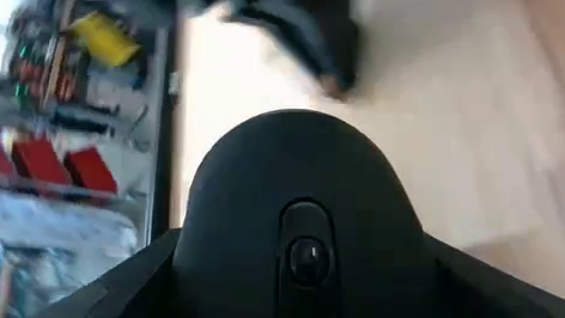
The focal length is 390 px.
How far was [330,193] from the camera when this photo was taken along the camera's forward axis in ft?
0.257

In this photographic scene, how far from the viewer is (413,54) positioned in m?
0.208

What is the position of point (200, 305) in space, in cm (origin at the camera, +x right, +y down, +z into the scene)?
(-1.6, 2.8, 7.3)

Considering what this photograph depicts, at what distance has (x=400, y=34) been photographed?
21.8cm

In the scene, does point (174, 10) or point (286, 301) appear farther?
point (174, 10)

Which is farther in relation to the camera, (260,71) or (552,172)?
(260,71)

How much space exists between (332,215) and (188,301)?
3.3cm

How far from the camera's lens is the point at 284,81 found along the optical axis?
30.6cm

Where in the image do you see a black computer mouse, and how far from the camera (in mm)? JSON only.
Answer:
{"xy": [296, 216], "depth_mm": 76}

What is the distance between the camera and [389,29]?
0.741 feet

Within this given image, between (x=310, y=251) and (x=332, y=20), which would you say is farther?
(x=332, y=20)

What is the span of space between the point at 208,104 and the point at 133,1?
0.827ft

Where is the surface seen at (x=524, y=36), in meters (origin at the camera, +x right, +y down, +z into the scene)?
(0.097, -0.049, 0.162)

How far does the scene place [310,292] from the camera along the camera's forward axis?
72 mm

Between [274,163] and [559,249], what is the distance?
11.4cm

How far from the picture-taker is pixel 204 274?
0.244 feet

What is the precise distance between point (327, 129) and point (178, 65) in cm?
51.1

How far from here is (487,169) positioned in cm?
16.2
